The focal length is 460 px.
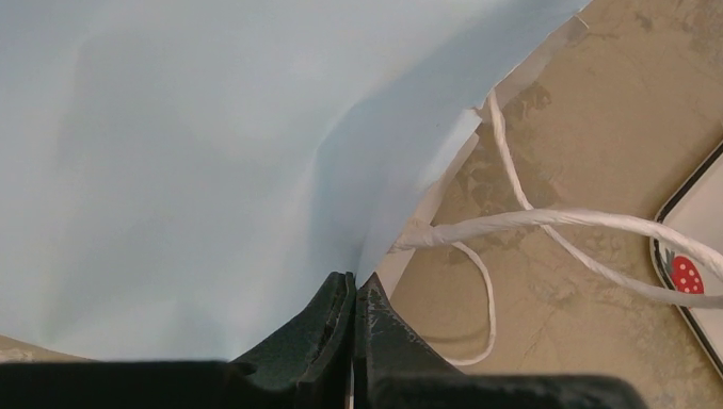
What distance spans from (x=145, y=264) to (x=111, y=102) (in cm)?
9.0

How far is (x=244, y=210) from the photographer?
242 millimetres

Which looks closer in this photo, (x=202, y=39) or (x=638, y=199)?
(x=202, y=39)

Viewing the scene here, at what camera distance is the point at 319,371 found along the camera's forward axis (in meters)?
0.07

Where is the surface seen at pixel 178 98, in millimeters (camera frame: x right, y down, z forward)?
(-97, -56, 247)

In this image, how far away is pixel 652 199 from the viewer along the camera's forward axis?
40.5 cm

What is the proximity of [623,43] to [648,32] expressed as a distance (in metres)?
0.04

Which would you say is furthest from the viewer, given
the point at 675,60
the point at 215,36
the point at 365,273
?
the point at 675,60

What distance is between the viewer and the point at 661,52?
0.43 m

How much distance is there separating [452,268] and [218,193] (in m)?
0.18

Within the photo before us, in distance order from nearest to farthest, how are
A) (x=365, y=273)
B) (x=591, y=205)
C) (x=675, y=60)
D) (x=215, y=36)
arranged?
(x=365, y=273)
(x=215, y=36)
(x=591, y=205)
(x=675, y=60)

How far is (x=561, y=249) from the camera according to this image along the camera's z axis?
36.8 cm

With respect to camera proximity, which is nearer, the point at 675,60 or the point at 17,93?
the point at 17,93

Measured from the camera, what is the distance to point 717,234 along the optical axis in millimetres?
421

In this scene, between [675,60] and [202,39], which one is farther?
[675,60]

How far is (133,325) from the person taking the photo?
0.25 metres

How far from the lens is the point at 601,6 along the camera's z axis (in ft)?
1.36

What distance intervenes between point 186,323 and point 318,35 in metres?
0.17

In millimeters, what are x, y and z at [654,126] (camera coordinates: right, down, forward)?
(274, -73, 416)

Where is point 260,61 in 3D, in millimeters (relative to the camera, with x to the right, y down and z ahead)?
(-52, -74, 241)

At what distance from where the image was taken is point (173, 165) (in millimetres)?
248

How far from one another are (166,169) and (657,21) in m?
0.47

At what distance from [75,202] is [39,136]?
40mm
